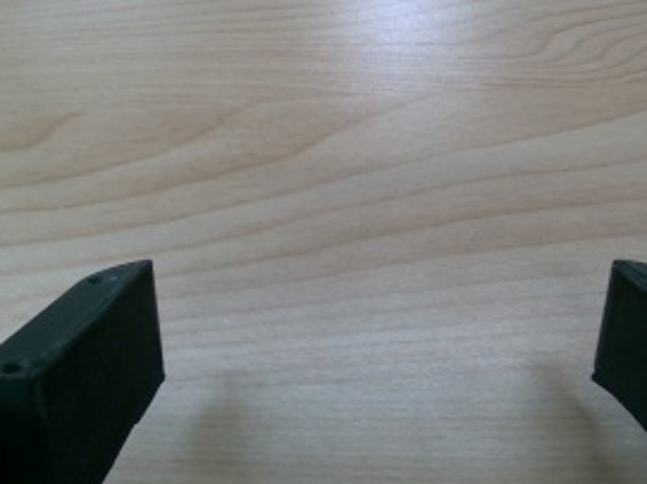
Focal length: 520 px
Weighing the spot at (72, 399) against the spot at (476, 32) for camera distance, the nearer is the spot at (72, 399).
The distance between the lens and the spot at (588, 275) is 12 centimetres.
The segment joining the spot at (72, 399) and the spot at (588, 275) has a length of 11 centimetres.
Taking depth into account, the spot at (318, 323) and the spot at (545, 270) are 5 centimetres apart.
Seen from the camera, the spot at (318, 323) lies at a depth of 12 centimetres.
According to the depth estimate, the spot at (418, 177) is 14 centimetres from the camera.
